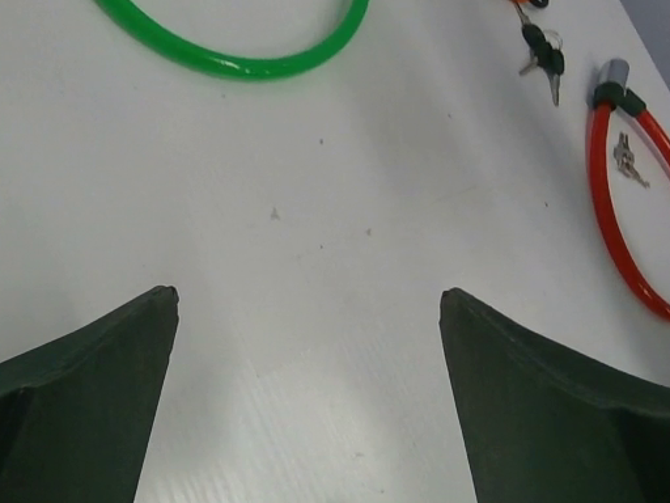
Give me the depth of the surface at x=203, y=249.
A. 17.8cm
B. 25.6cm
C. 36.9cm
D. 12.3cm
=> B
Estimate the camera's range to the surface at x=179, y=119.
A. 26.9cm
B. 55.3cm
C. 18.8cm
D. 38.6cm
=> A
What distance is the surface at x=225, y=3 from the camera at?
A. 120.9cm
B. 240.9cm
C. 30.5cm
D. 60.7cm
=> C
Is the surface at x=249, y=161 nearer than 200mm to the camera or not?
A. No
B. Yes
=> A
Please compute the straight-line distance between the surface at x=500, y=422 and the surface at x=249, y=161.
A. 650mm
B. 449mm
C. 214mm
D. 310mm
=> C
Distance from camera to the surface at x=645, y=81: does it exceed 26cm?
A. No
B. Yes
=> B
